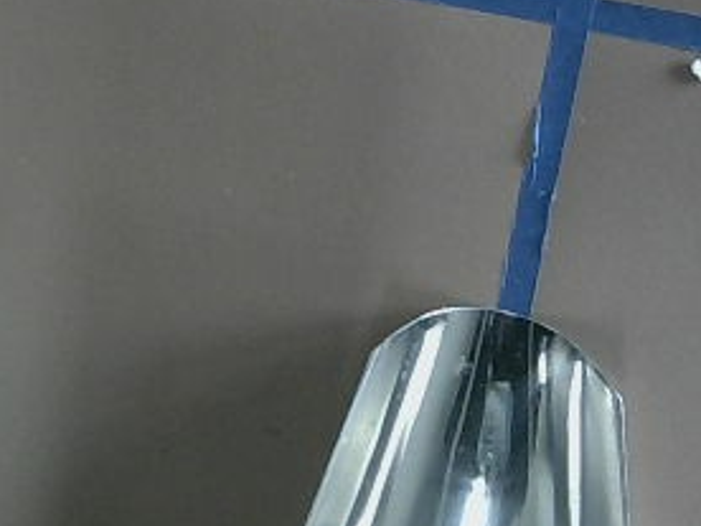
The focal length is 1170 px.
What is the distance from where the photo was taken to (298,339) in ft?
1.164

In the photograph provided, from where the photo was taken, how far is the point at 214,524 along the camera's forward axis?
0.364 m

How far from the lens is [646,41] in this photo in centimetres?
33.3

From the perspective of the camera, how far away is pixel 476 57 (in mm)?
339

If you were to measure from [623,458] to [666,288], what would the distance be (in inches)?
1.97

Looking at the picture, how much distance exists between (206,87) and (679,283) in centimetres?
15.0

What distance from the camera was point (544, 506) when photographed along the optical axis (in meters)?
0.328

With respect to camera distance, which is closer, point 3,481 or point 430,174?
point 430,174

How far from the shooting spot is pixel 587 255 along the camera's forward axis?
0.342 meters

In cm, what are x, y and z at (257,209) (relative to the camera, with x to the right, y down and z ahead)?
(-2.8, -1.6, 35.1)

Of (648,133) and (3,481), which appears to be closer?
(648,133)

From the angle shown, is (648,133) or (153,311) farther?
(153,311)

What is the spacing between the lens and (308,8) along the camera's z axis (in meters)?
0.342

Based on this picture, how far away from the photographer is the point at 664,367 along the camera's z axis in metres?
0.343

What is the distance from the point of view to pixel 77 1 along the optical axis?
0.350 metres

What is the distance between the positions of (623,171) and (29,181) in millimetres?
178

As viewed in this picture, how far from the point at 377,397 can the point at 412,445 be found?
1.6 cm

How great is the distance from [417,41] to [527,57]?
3.2 centimetres

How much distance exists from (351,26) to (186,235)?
8.0cm

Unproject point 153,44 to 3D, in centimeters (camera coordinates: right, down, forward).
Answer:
(-5.9, -6.5, 34.9)

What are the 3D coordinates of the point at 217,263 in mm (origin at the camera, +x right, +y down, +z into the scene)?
(-40, 0, 355)
